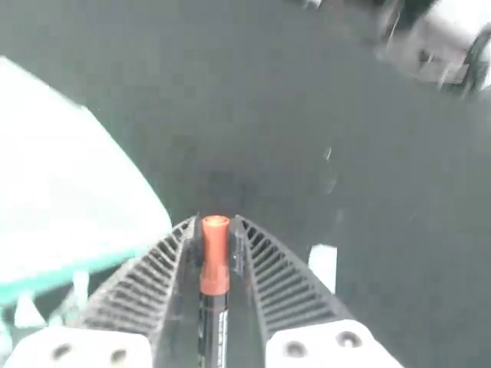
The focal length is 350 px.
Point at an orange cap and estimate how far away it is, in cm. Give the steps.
Pixel: (213, 257)
Opposite edges: (214, 295), (215, 215)
Span in pixels = sqrt((215 - 214)^2 + (295 - 215)^2) = 80 px
Real span ≈ 3.1 cm
Depth = focal length * real span / span in pixels = 350 * 3.1 / 80 = 13.6 cm
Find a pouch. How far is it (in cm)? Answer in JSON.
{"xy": [70, 192], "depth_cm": 26.5}
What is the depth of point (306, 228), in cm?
29.4
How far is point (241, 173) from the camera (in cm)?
30.0
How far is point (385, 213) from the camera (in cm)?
31.4
